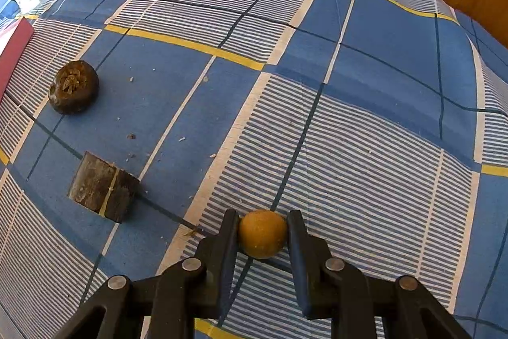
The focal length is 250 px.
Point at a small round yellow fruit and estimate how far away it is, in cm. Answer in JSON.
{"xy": [263, 233], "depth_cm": 10.6}
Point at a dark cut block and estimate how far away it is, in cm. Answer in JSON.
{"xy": [103, 186], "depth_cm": 9.7}
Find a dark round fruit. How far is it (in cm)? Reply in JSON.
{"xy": [74, 86], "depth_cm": 13.0}
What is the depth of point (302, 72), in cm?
15.6
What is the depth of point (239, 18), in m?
0.18
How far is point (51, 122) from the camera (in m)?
0.14
